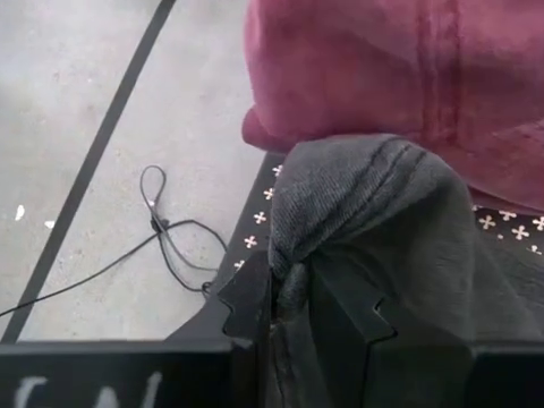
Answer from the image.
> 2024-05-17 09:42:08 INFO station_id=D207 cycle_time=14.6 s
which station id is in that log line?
The station id is D207.
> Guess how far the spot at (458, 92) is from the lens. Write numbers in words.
Twelve centimetres
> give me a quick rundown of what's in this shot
A black gripper has hold of a dark grey cloth item next to a folded maroon cloth on a dark surface with a light cross-shaped pattern, with a looped black cord on the pale surface to the left.
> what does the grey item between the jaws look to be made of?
It looks like woven or ribbed fabric, possibly denim or corduroy.
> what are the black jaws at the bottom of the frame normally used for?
They're for gripping and holding objects so they can be picked up or moved.
